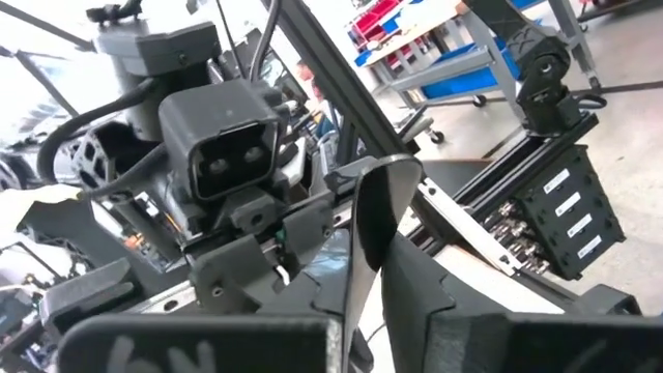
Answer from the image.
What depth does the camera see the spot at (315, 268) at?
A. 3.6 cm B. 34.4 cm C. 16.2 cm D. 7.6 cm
D. 7.6 cm
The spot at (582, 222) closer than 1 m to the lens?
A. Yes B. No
A. Yes
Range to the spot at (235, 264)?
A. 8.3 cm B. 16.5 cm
B. 16.5 cm
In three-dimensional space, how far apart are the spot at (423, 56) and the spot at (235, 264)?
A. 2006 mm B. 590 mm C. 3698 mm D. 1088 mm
C. 3698 mm
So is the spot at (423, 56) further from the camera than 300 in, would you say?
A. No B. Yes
A. No
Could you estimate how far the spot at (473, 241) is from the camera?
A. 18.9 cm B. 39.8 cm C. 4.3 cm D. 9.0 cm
B. 39.8 cm
